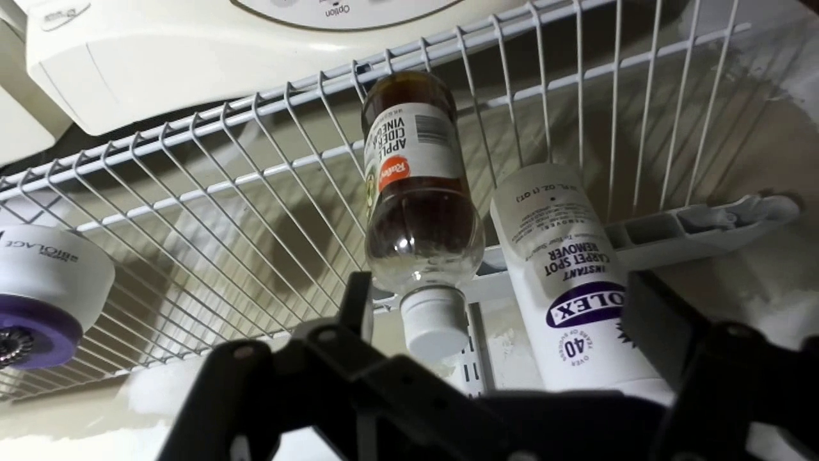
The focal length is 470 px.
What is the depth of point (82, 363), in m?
0.587
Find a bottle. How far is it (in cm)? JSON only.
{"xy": [425, 226], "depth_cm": 22.3}
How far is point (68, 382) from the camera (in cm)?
61.8
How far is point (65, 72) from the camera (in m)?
0.525
